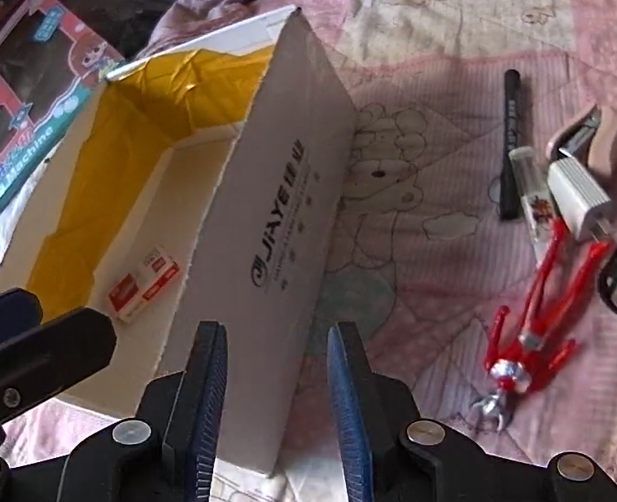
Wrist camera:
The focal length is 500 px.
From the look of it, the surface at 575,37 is 35.1 cm from the camera.
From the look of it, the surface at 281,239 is 30.3 cm from the camera.
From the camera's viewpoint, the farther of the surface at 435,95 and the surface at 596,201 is the surface at 435,95.
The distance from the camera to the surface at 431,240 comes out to 32.7 cm.
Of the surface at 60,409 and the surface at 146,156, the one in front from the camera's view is the surface at 60,409.
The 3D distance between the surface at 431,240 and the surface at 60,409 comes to 34.3 cm.
